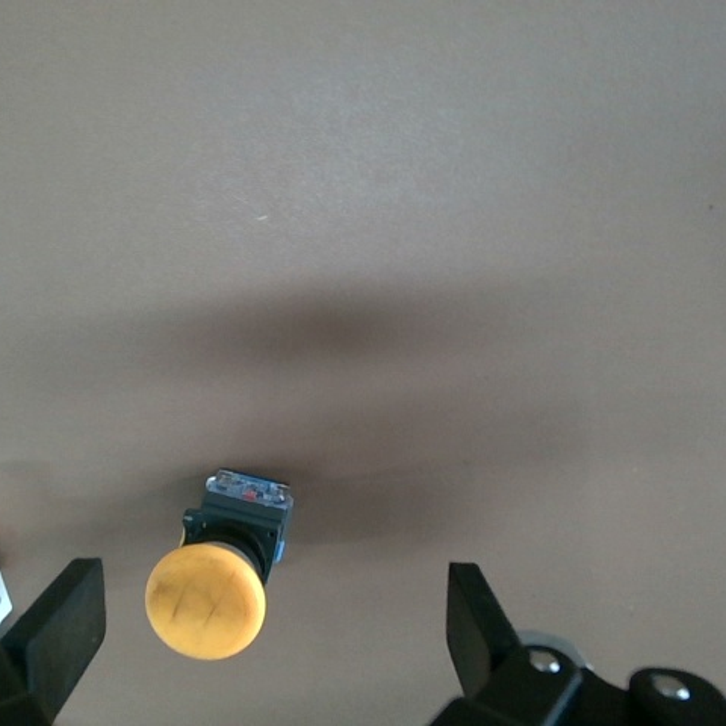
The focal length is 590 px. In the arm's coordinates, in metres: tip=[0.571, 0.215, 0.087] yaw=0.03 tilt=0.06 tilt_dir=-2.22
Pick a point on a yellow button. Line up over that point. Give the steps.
Yellow button: pixel (203, 593)
Spot straight below the gripper: (301, 467)
Offset right in the picture ≈ -0.025 m
Offset up in the picture ≈ -0.014 m
Picture right, in the arm's axes = (cos(yaw), sin(yaw)) = (cos(0.03), sin(0.03)) = (1.000, 0.030)
Picture up, in the arm's axes = (-sin(yaw), cos(yaw)) = (-0.030, 1.000)
Move = offset right × picture right + offset up × picture up = -0.025 × (1.000, 0.030) + (-0.014) × (-0.030, 1.000) = (-0.025, -0.015) m
Target = tip + move = (0.571, 0.215) + (-0.025, -0.015) = (0.546, 0.200) m
Distance to move = √((-0.025)² + (-0.015)²) = 0.029 m
Lined up to begin with (within 0.02 m)? 0.029 ≥ 0.02, so no
